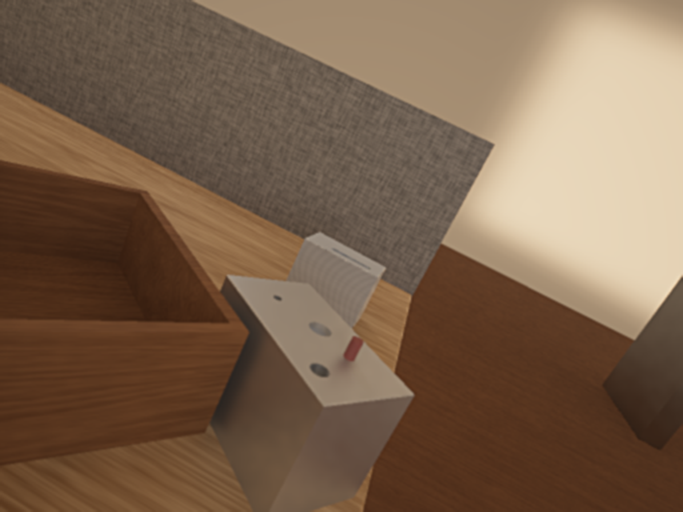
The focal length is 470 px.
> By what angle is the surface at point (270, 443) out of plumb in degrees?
roughly 0 deg
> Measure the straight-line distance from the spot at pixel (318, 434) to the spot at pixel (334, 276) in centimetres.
roughly 22 cm
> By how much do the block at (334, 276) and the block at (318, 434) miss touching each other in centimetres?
roughly 11 cm
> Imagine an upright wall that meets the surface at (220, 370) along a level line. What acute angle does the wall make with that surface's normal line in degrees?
roughly 90 deg
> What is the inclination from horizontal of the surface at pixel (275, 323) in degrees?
roughly 0 deg
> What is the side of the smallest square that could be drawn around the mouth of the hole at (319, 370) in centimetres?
roughly 1 cm
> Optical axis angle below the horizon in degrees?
roughly 17 deg
